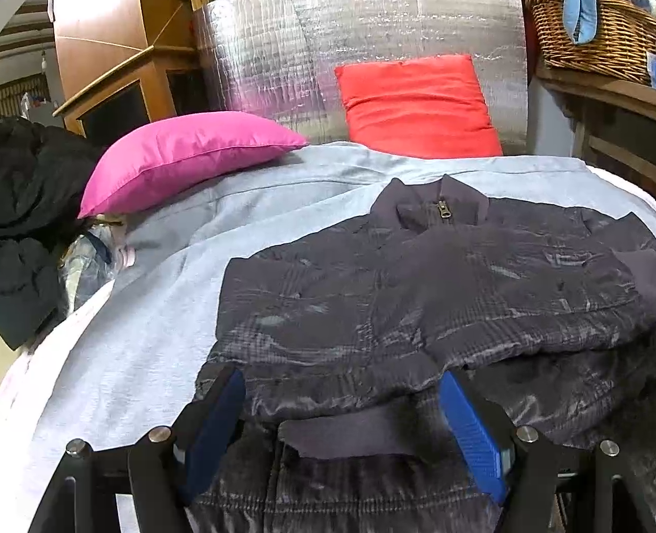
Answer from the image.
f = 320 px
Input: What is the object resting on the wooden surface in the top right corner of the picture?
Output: It is a brown wicker basket.
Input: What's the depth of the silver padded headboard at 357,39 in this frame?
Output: Approximately 743mm
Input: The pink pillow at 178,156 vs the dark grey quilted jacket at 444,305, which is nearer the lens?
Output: The dark grey quilted jacket
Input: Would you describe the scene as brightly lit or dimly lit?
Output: The scene is brightly lit.
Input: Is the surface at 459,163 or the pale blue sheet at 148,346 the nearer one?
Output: The pale blue sheet at 148,346
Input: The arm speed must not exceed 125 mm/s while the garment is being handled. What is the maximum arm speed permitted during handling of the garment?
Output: 125 mm/s
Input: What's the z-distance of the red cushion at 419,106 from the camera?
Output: Approximately 710mm
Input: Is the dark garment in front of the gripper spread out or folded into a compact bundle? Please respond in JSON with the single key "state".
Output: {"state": "spread out"}
